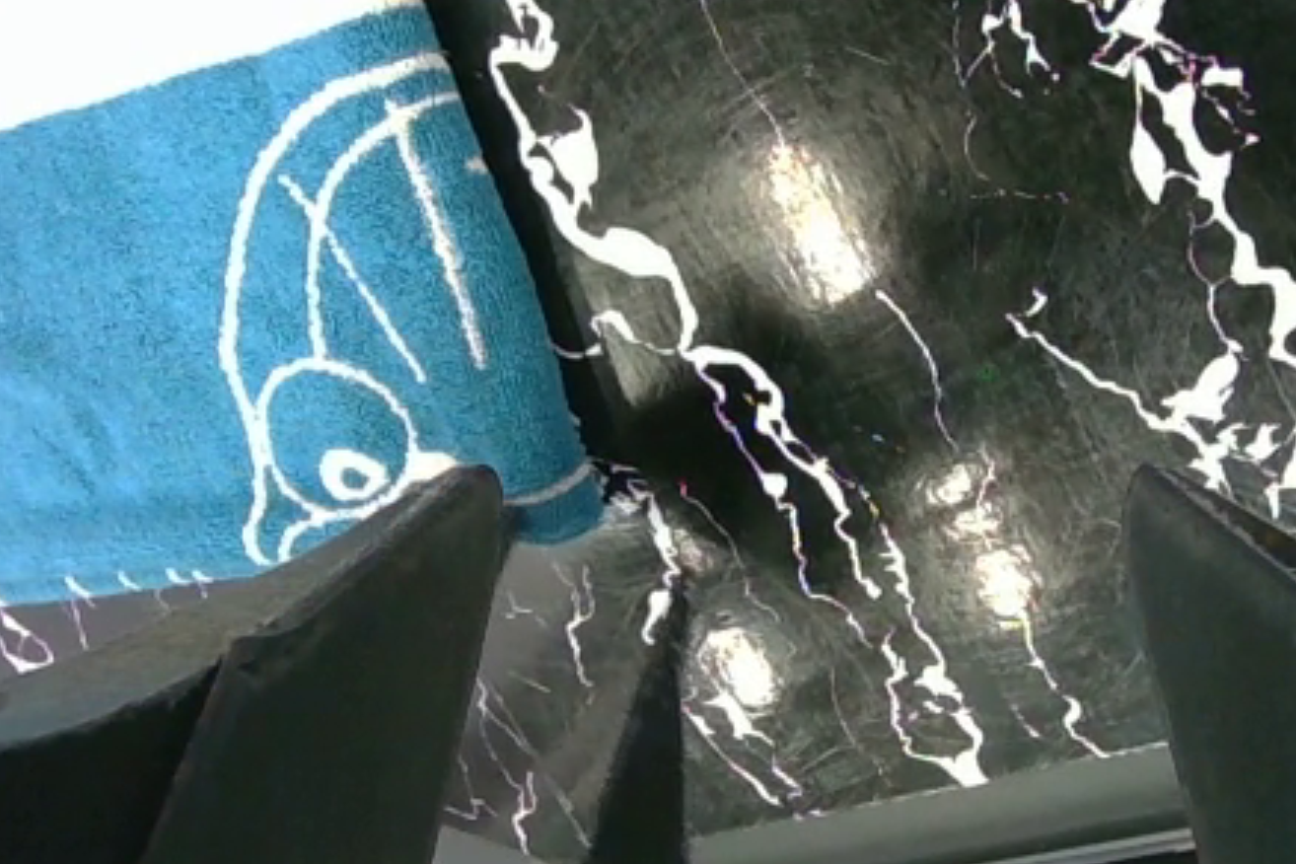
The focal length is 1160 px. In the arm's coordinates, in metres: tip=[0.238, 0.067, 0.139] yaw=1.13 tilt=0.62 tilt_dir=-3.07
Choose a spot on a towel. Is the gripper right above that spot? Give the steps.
Towel: at (202, 297)
Going straight down, the gripper lands at: (1006, 254)
Offset right in the picture ≈ -0.214 m
Offset up in the picture ≈ -0.021 m
Picture right, in the arm's axes = (cos(yaw), sin(yaw)) = (cos(1.13), sin(1.13)) = (0.427, 0.904)
Picture up, in the arm's axes = (-sin(yaw), cos(yaw)) = (-0.904, 0.427)
Move = offset right × picture right + offset up × picture up = -0.214 × (0.427, 0.904) + (-0.021) × (-0.904, 0.427) = (-0.072, -0.202) m
Target = tip + move = (0.238, 0.067) + (-0.072, -0.202) = (0.166, -0.135) m
Distance to move = √((-0.072)² + (-0.202)²) = 0.214 m
Lined up (within 0.02 m)? 0.214 ≥ 0.02, so no
